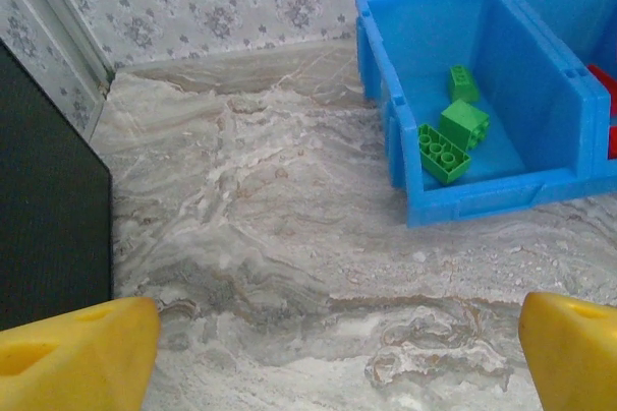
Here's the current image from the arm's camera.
From the camera's view, if the gripper moved a little leftward, would the space between it and the green brick seen at 462,85 get smaller or larger?
larger
With x increasing rightward, is the step dx from the green lego seen at 444,161 to the image centre positive?
no
When packing items in order from the camera's right side to its left side, would the gripper be packed after the green brick seen at 462,85?
yes
Which of the green lego seen at 444,161 or the green brick seen at 462,85 leaves more empty space between itself and the top of the image?
the green lego
